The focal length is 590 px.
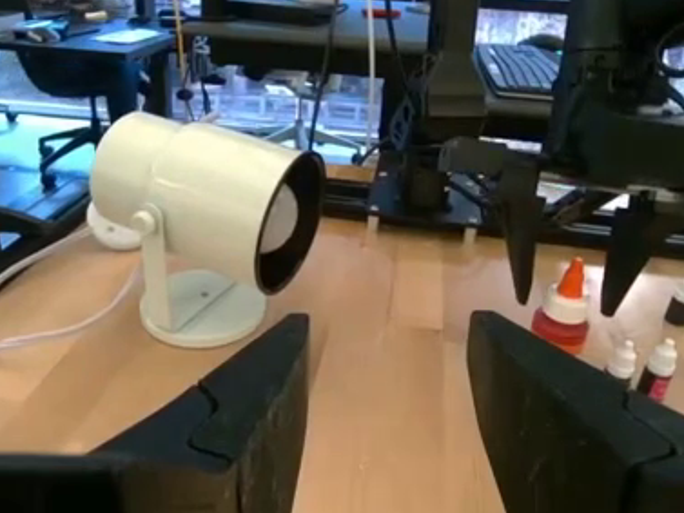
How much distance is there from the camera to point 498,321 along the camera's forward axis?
0.10 meters

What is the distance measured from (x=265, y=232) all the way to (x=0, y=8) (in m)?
2.17

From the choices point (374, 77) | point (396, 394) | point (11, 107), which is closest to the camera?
point (396, 394)

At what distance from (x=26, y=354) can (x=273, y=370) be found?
43.1 cm

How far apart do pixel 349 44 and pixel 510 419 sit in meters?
0.92

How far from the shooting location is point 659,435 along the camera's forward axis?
64 millimetres

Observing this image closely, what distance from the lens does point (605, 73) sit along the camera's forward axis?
0.34 m

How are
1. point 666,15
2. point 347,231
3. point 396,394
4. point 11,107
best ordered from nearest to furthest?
point 666,15 → point 396,394 → point 347,231 → point 11,107

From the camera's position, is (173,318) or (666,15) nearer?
(666,15)

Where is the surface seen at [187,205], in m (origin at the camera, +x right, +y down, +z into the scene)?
(-0.107, -0.035, 0.400)

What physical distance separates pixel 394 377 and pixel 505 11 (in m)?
2.95

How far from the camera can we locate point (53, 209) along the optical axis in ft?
1.98

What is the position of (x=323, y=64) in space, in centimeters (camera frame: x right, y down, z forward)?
(-3.1, -31.4, 94.6)

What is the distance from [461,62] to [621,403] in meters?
0.56

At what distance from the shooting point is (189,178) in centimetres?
40.1

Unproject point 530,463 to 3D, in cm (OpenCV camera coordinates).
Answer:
(2.5, 2.8, 8.1)

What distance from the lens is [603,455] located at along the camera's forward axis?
0.06 meters

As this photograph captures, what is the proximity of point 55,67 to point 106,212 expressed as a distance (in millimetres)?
2016

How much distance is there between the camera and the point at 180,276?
20.46 inches

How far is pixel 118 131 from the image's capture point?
1.409 ft

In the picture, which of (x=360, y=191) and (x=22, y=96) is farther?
(x=22, y=96)

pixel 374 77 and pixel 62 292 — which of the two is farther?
pixel 374 77

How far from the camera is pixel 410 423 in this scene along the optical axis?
41.3cm
